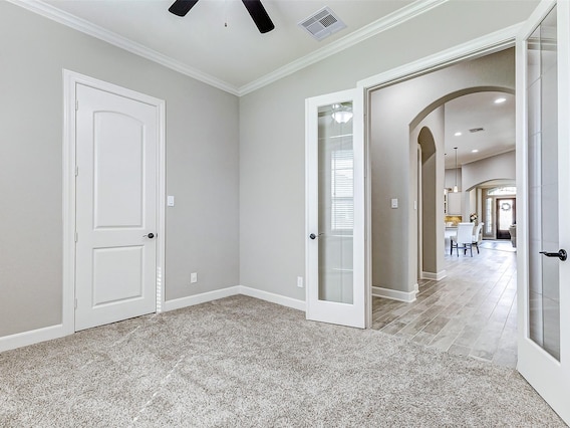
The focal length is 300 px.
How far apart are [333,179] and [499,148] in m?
9.95

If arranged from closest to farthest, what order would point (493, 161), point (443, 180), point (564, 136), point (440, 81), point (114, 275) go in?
point (564, 136), point (114, 275), point (440, 81), point (443, 180), point (493, 161)

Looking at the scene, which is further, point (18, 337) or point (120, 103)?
point (120, 103)

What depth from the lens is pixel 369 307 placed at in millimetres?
2971

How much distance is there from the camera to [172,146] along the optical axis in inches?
143

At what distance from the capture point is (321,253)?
330cm

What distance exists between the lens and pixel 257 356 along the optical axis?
2.36m

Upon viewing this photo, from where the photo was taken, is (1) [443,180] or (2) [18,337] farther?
(1) [443,180]

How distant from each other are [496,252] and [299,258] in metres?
9.06

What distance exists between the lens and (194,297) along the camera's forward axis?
381cm

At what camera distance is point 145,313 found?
11.1 ft

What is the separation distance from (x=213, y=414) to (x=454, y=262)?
7.35m

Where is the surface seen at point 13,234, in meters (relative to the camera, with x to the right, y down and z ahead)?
(-2.29, 0.17, 2.55)

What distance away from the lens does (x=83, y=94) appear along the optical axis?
294 centimetres

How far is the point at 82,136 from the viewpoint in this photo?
2.94 meters

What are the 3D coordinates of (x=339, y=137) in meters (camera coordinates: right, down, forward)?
(0.59, -0.83, 3.20)

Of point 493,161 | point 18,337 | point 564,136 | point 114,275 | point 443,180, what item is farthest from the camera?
point 493,161

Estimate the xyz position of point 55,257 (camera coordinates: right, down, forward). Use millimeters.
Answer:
(-2102, 400, 2772)

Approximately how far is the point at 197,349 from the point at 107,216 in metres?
1.67

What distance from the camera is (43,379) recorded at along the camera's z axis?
2043 millimetres

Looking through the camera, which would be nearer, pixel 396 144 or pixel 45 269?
pixel 45 269

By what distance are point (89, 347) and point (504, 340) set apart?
3625 millimetres

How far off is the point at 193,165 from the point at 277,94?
1428 mm
